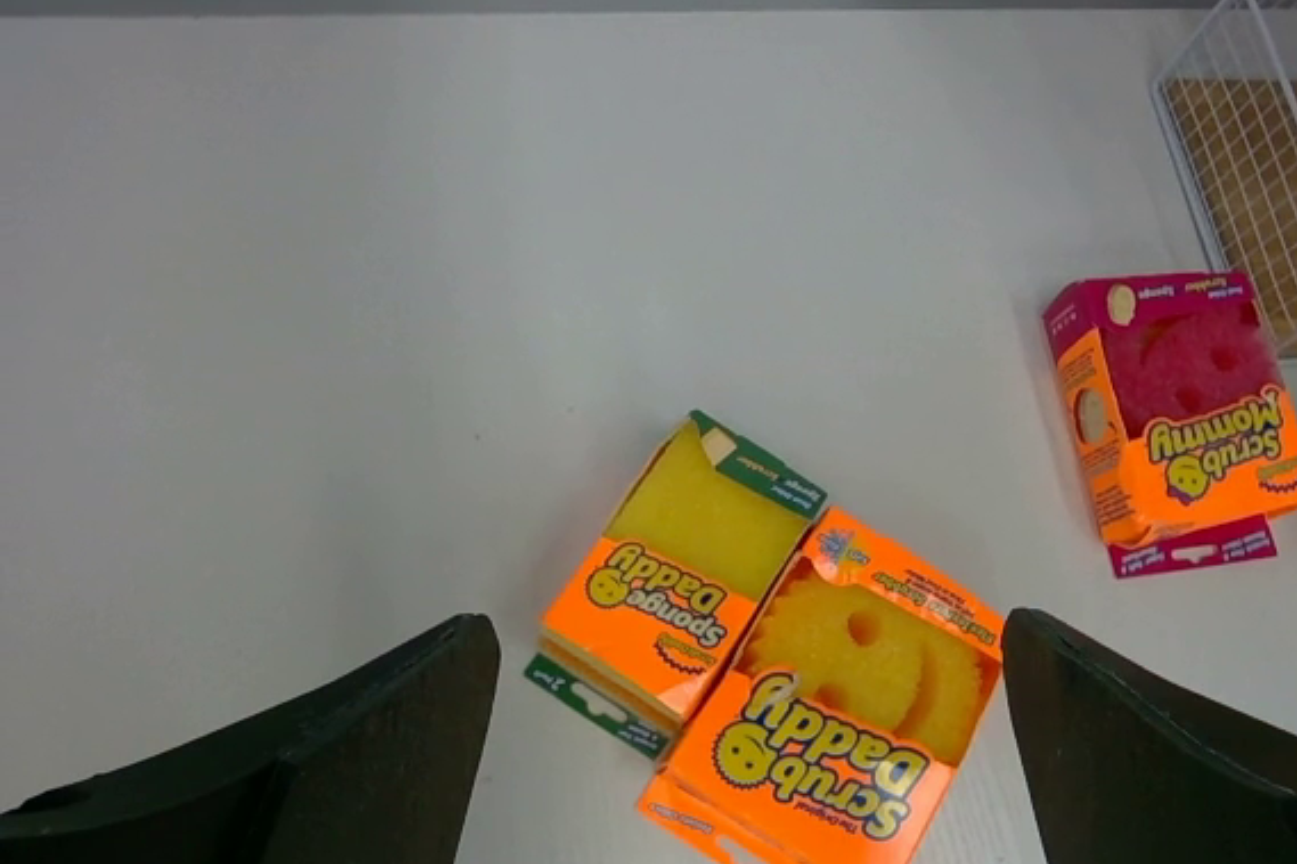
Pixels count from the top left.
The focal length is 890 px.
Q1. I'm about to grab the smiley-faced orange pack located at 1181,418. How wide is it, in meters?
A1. 0.112 m

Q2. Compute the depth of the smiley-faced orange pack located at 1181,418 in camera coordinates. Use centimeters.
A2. 44.3 cm

